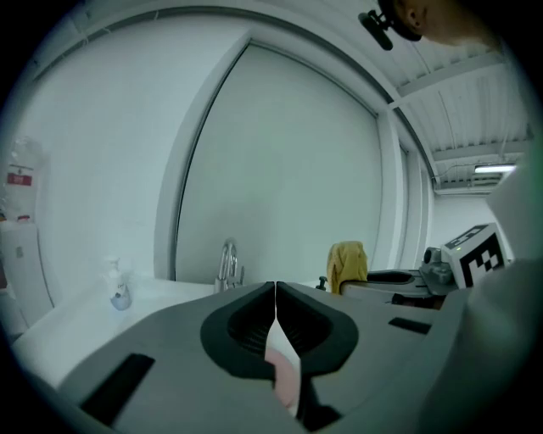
- How far apart are the spot at (307, 112) and the spot at (338, 143) in real space, point to point?
- Around 31.6 cm
- In terms of distance from the camera, by what margin does the spot at (307, 112) exceed the spot at (159, 265)?
- Around 33.4 cm
- distance camera the spot at (280, 166)
- Around 66.5 cm
